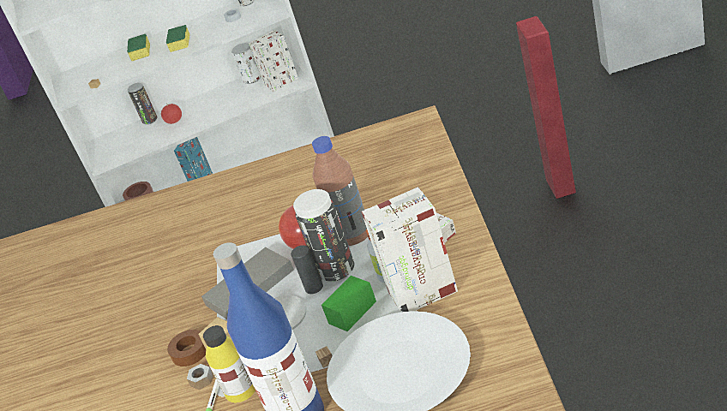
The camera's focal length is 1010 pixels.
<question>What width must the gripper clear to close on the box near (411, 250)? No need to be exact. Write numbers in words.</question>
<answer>ten centimetres</answer>
